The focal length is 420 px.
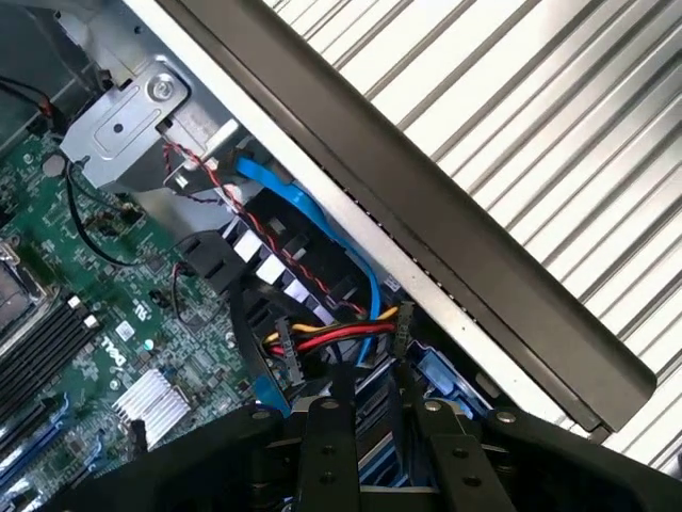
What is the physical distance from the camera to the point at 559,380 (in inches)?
6.36

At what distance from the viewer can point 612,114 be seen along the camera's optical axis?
13.52 inches

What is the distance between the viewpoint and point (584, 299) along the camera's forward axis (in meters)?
0.33

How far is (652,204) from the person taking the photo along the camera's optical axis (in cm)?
33.5

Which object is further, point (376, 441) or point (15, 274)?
point (15, 274)

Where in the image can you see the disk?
(373,461)

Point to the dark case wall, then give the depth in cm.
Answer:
(427,213), 17.2 cm

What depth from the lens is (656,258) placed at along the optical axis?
33.0 centimetres

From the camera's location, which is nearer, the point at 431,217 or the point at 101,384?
the point at 431,217

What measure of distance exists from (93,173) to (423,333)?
0.23 meters

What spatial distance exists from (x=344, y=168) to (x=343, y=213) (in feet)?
0.07

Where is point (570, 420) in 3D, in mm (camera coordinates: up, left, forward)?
(-62, -89, 160)

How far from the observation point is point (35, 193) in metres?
0.36

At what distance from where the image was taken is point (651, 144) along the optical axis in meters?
0.34

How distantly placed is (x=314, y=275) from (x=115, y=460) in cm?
23.5

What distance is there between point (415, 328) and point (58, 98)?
1.138 ft

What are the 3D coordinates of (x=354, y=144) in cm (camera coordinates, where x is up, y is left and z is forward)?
(4.9, -0.6, 17.8)

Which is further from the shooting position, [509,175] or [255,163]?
[509,175]

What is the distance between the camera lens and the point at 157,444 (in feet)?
1.06
